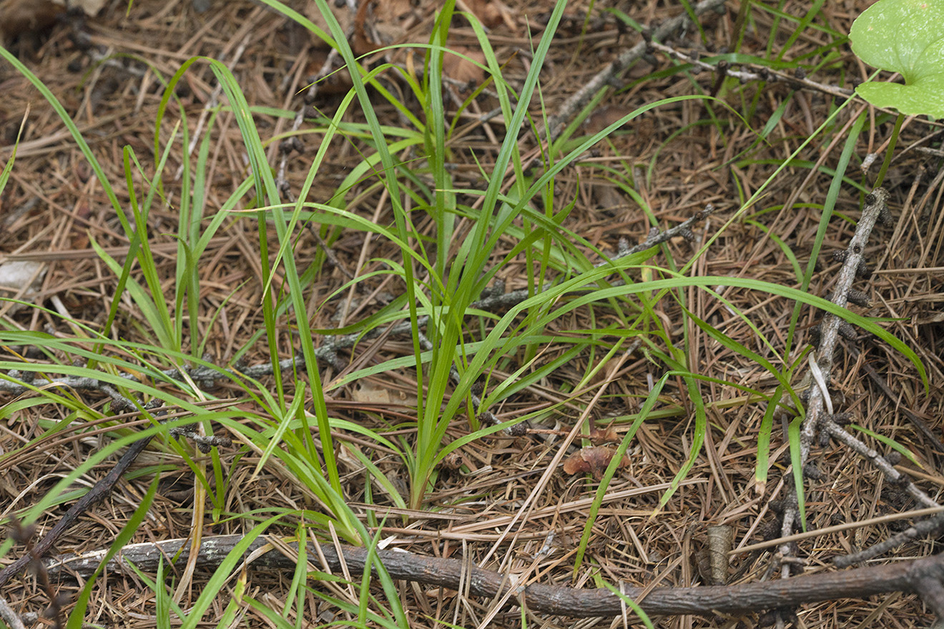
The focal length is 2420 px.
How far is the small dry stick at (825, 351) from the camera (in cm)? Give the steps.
Edges: (884, 187), (793, 474)
True size ≈ 13.3 cm
Size in pixels = √((884 - 793)² + (474 - 187)²) = 301 px
Distance from the camera = focal length × true size / size in pixels = 2420 × 13.3 / 301 = 106.9 cm
